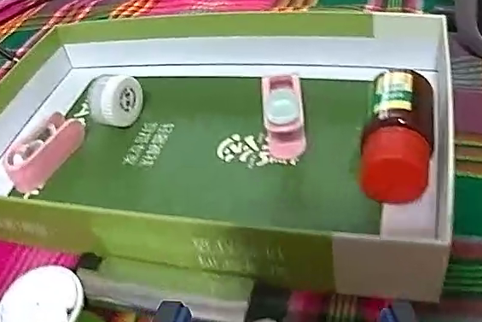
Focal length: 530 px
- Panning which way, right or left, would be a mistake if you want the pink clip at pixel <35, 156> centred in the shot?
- Right.
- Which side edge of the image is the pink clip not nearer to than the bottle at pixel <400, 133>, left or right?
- Right.
